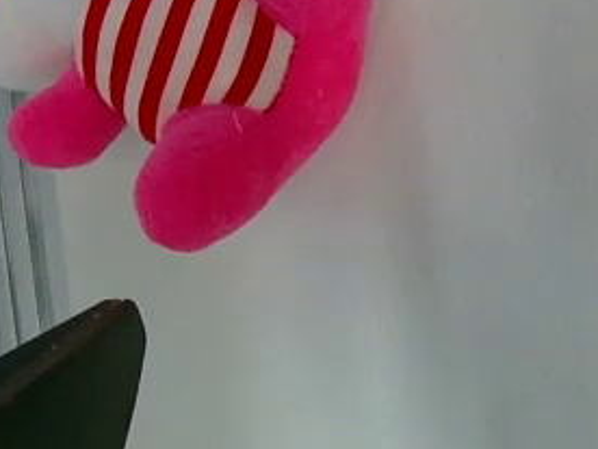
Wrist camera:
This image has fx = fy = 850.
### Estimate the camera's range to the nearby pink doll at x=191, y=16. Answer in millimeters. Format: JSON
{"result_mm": 249}

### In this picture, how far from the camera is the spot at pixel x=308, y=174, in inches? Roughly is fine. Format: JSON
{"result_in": 12}

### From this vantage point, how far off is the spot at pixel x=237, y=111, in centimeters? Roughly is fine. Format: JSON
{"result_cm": 25}

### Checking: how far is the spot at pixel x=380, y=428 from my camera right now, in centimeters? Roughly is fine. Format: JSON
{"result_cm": 31}

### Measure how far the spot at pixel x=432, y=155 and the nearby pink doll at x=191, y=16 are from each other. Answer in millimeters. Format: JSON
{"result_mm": 95}

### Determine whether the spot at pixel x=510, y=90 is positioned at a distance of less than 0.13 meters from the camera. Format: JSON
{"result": false}

